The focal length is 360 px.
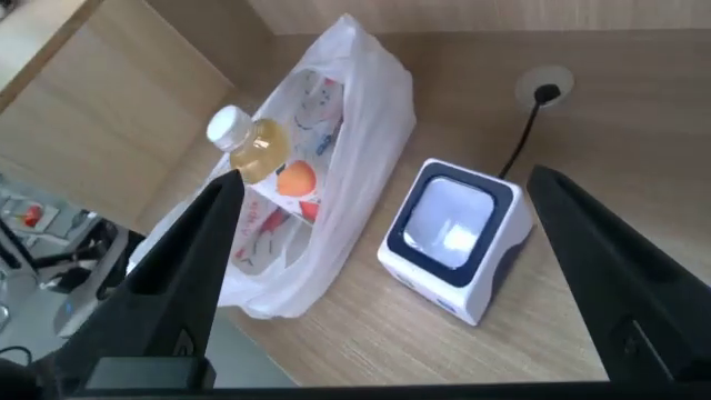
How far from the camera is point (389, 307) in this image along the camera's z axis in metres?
0.36

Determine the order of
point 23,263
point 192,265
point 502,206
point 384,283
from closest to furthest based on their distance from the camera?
point 192,265 → point 502,206 → point 384,283 → point 23,263

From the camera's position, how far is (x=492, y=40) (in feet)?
1.53

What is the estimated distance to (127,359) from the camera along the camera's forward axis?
6.2 cm

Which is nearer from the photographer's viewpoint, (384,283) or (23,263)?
(384,283)

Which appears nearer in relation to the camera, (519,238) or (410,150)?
(519,238)

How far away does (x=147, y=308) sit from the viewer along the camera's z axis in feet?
0.23

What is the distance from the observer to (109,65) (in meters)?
0.59

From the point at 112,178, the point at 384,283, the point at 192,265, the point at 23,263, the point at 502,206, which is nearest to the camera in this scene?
the point at 192,265

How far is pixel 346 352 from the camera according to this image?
14.05 inches

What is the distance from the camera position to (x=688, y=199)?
0.29 meters

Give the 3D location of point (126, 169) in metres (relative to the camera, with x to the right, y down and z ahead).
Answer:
(-0.417, -0.053, 0.660)

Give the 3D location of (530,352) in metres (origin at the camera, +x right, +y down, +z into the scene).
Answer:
(0.139, 0.122, 0.284)

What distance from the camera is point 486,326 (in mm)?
309

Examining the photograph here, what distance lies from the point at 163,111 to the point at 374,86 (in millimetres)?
466

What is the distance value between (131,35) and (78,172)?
0.813ft

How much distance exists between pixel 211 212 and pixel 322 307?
1.051 feet

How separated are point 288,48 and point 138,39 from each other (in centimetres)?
25.8

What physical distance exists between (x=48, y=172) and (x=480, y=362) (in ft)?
2.25

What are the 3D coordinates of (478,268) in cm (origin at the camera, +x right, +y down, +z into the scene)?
(9.6, 5.4, 28.1)

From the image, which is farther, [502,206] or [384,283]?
[384,283]

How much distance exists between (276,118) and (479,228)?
30.3 centimetres

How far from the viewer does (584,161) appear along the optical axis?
0.34 metres
